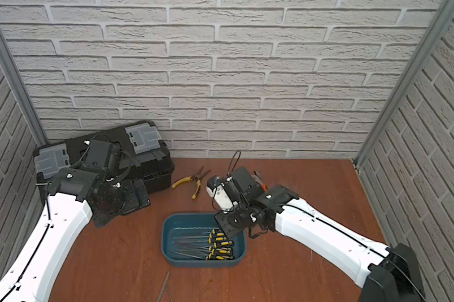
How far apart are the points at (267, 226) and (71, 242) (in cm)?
35.3
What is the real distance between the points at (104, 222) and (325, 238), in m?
0.444
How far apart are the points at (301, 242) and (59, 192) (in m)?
0.423
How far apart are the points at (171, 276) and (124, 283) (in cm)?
13.2
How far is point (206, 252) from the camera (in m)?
0.961
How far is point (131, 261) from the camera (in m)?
0.968
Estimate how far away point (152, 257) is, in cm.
97.6
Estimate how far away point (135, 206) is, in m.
0.703
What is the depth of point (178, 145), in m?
1.229
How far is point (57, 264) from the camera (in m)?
0.477
